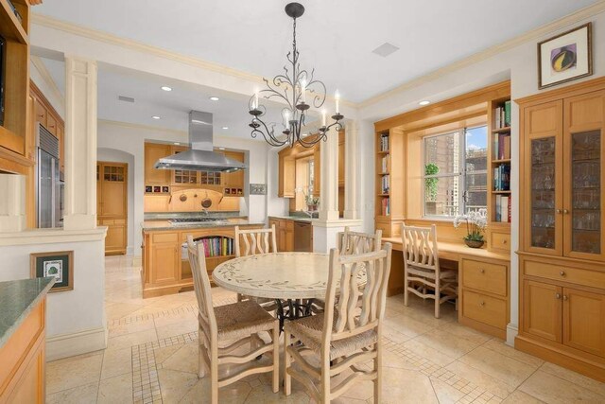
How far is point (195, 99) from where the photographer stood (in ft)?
13.7

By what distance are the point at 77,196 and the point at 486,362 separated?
355cm

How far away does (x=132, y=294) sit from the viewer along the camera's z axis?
3.87 m

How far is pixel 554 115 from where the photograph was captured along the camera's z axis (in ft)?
7.55

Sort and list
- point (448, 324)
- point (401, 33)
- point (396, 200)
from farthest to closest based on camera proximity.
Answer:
point (396, 200)
point (448, 324)
point (401, 33)

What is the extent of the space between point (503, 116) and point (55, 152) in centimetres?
533

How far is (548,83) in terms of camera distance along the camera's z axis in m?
2.37

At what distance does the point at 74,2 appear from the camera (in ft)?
7.03

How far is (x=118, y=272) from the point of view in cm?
500

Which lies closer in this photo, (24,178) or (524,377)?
(524,377)

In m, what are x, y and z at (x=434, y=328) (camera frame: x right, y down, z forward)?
(1.30, 1.25, 2.91)

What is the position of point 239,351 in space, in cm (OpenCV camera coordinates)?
(-52, 123, 243)

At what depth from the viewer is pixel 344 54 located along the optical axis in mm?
2832

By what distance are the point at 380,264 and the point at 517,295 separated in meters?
1.74

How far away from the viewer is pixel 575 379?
2.07 meters

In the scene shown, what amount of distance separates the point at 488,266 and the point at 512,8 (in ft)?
7.05

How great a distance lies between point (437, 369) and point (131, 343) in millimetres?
2515

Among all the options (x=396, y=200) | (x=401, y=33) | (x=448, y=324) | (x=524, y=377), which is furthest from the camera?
(x=396, y=200)

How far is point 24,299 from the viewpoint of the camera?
1.18 metres

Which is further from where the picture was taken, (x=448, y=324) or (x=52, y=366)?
(x=448, y=324)

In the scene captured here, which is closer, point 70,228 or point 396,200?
point 70,228

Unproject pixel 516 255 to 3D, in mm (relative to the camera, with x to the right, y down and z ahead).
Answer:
(1860, 468, 2553)

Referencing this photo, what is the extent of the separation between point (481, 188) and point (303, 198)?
3.91 meters
